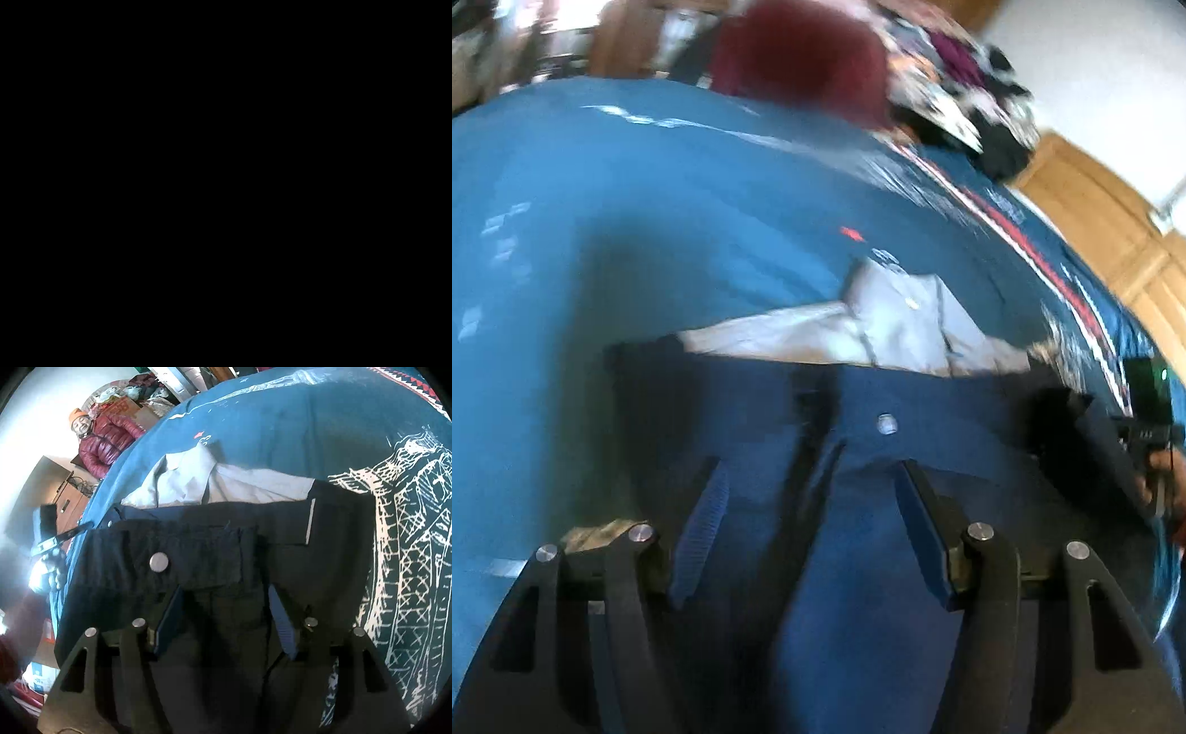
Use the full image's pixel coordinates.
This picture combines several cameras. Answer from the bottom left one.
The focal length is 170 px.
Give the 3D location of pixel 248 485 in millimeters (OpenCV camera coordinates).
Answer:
(25, -64, 176)

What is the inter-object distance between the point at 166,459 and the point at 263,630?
327 millimetres

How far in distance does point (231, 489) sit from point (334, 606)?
0.509 ft

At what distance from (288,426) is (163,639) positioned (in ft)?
0.895

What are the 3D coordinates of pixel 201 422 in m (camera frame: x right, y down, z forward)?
(-0.063, -0.346, 0.389)

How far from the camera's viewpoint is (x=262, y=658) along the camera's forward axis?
106 mm

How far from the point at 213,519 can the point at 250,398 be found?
1.350 feet

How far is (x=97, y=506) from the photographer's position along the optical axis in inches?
20.30

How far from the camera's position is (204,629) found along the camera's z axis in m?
0.128

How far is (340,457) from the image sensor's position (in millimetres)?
129

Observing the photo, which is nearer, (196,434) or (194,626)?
(194,626)

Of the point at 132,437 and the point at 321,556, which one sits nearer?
the point at 321,556

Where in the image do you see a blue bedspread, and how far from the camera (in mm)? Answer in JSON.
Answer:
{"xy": [282, 423], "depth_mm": 202}

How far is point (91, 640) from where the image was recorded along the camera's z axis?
0.173 ft

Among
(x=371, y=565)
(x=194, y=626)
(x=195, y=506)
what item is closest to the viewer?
(x=371, y=565)

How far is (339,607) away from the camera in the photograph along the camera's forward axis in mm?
92

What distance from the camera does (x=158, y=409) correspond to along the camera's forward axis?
4.474 feet

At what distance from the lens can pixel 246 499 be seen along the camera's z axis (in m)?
0.169

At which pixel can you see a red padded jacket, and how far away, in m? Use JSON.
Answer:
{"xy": [104, 443], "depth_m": 0.904}

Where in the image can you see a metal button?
[159,561]
